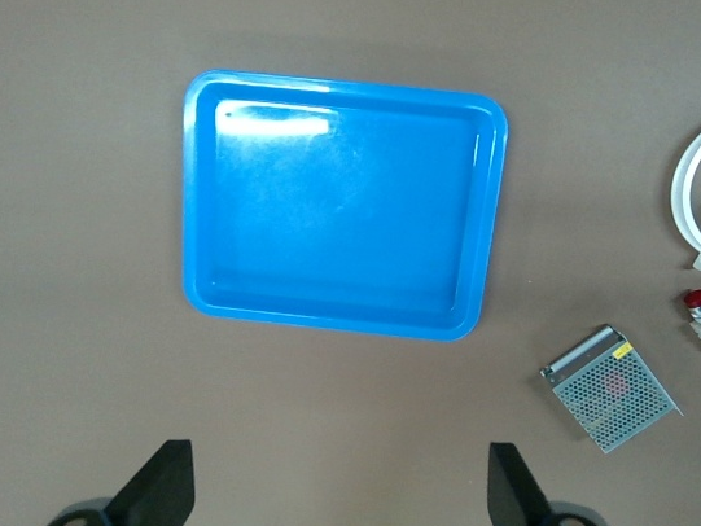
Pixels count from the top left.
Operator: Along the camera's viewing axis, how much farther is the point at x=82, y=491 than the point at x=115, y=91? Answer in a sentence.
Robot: From the camera, the point at x=82, y=491 is more distant than the point at x=115, y=91 by 4.5 inches.
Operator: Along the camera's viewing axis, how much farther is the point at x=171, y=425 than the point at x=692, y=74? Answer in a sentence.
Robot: From the camera, the point at x=171, y=425 is more distant than the point at x=692, y=74 by 5.2 inches.
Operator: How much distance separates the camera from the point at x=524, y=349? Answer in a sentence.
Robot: From the viewpoint of this photo, the point at x=524, y=349 is 23.2 inches away.
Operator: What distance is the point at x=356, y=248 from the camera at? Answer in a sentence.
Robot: Along the camera's viewing axis, the point at x=356, y=248 is 22.8 inches out.
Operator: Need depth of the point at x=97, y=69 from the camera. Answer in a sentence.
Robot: Looking through the camera, the point at x=97, y=69 is about 21.9 inches away.
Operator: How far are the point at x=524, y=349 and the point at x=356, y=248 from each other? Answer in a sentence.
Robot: The distance separating the point at x=524, y=349 and the point at x=356, y=248 is roughly 9.2 inches.
